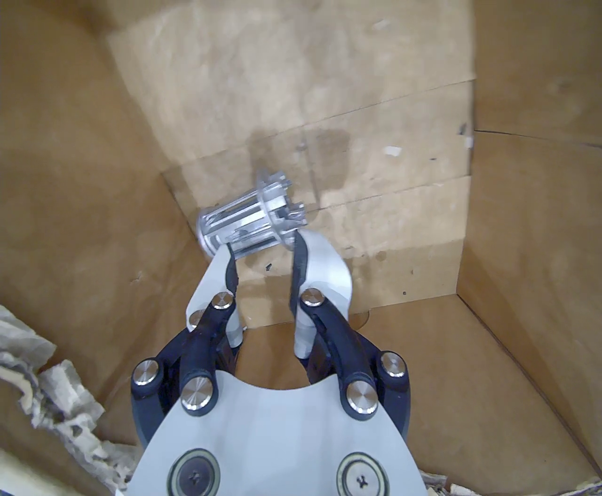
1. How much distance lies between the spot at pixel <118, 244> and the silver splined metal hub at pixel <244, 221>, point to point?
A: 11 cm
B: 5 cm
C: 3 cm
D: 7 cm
D: 7 cm
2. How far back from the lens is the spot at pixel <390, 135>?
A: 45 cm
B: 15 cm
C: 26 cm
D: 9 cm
B: 15 cm
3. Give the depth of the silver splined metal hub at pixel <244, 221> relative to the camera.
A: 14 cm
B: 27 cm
A: 14 cm
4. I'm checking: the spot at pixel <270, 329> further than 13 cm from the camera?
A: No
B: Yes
B: Yes
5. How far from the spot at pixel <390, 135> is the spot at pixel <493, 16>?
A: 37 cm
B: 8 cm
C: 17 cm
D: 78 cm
B: 8 cm
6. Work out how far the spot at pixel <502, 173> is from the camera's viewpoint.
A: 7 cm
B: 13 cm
B: 13 cm
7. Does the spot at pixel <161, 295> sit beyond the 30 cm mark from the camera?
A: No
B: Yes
A: No
